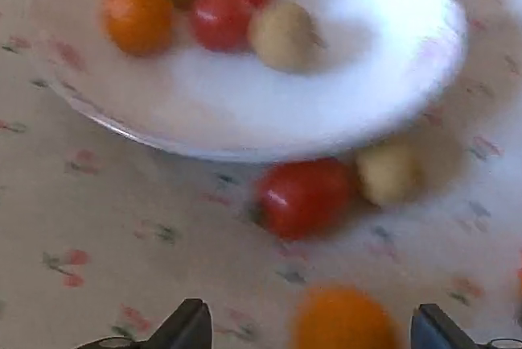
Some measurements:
If you measured straight from the tomato at (301,197) to the white flowered plate at (390,16) with a ruler, what would you get?
1: 7.1 cm
2: 12.2 cm
-> 2
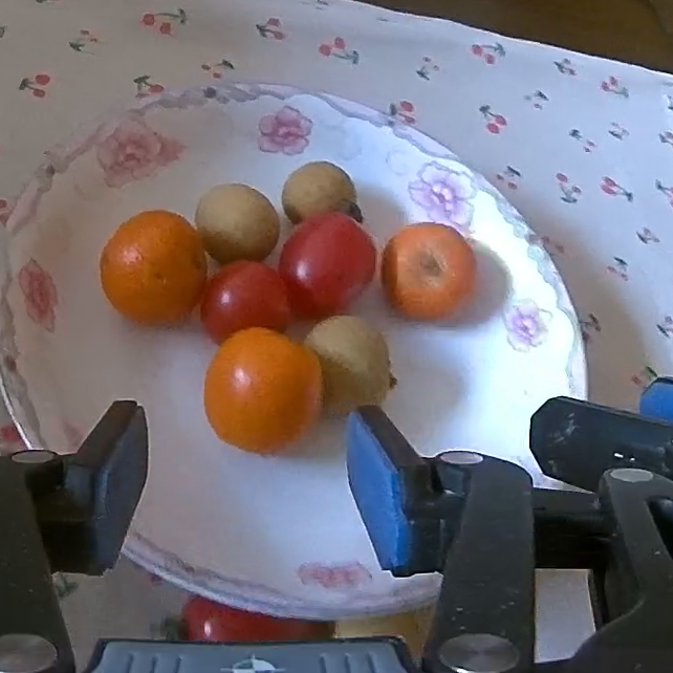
If you measured straight from the white flowered plate at (268,534) to the red tomato at (327,259) with a ruler, what would you get?
1: 14.5 cm
2: 8.6 cm
3: 24.4 cm
-> 2
